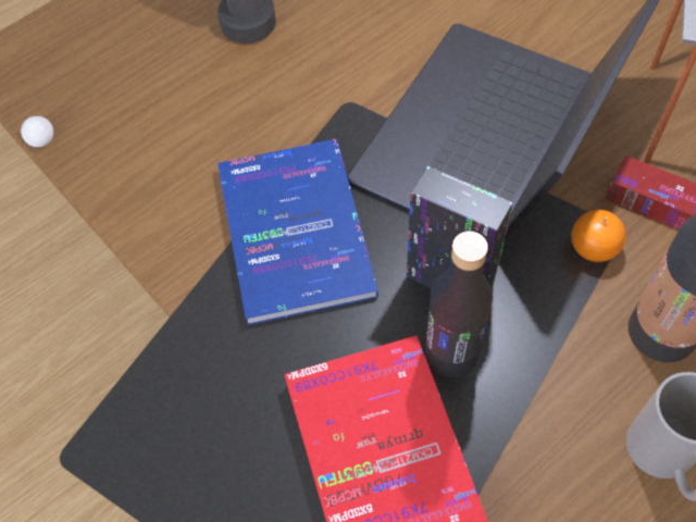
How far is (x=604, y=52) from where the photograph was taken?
3.845 feet

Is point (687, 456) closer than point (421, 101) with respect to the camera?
Yes

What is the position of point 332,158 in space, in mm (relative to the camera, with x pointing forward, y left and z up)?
(1076, 20, 129)

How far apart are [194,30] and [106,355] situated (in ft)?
3.085

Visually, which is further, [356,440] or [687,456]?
[356,440]

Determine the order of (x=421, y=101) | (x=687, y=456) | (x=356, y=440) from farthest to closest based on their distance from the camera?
(x=421, y=101), (x=356, y=440), (x=687, y=456)

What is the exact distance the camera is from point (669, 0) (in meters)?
1.217

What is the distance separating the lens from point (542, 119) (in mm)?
1102

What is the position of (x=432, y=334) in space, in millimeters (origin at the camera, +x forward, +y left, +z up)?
(881, -87, -76)

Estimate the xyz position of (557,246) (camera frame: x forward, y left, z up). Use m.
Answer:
(1.020, -0.249, 0.017)

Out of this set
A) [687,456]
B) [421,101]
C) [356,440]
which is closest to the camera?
[687,456]

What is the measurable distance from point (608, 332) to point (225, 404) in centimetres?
43.4

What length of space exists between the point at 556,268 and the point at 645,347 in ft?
0.446

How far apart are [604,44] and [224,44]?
20.74 inches

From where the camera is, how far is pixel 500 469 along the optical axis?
89.1 cm

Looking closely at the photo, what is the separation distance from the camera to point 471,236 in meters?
0.761

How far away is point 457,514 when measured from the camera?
0.843 m

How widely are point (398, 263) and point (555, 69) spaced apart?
1.181 feet

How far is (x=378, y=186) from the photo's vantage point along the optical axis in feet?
3.471

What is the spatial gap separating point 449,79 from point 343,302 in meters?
0.355

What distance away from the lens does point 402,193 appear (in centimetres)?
105.2

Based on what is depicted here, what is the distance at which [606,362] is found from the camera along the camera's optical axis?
0.946 metres
